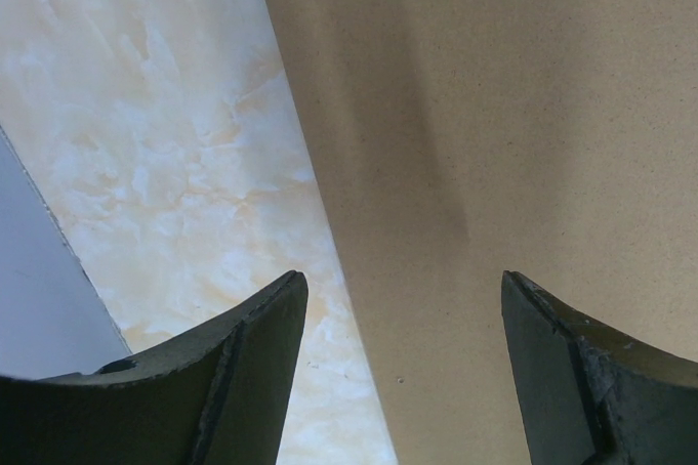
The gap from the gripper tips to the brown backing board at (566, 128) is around 7.8 centimetres.
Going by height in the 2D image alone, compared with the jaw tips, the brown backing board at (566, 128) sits higher.
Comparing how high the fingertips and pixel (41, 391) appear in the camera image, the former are higher.
